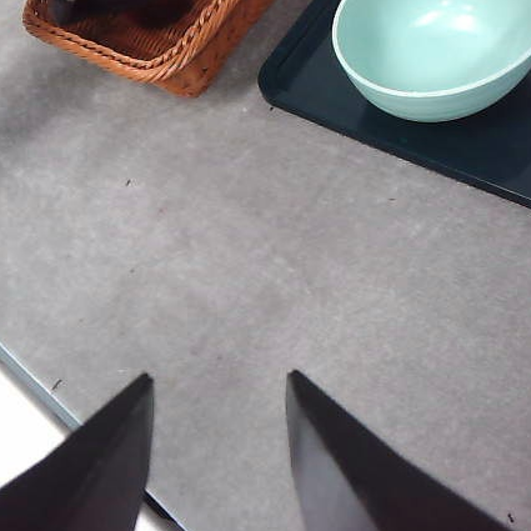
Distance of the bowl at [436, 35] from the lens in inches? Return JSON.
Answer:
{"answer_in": 14.8}
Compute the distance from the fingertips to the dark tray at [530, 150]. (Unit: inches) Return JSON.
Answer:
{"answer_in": 11.2}
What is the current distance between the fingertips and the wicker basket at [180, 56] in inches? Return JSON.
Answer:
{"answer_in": 12.0}
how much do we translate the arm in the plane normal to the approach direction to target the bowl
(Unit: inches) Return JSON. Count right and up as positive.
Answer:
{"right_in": 5.7, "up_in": 2.9}
